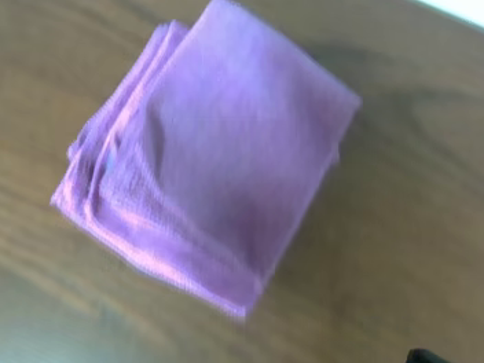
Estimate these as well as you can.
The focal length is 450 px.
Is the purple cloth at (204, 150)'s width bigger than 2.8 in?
yep

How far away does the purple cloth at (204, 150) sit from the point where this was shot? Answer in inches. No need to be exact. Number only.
11

